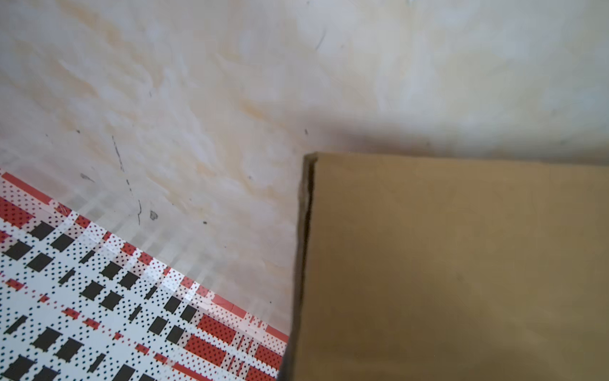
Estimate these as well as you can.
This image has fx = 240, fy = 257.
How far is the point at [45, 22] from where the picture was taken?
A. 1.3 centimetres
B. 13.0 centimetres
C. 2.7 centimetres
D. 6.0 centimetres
B. 13.0 centimetres
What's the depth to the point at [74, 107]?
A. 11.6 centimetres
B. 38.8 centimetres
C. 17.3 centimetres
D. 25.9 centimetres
C. 17.3 centimetres
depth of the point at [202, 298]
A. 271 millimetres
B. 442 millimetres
B. 442 millimetres
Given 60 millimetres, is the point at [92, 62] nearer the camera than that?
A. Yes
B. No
B. No
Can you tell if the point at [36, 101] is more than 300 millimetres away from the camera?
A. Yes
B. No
B. No
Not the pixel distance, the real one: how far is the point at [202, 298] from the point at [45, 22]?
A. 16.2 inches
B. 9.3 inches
A. 16.2 inches
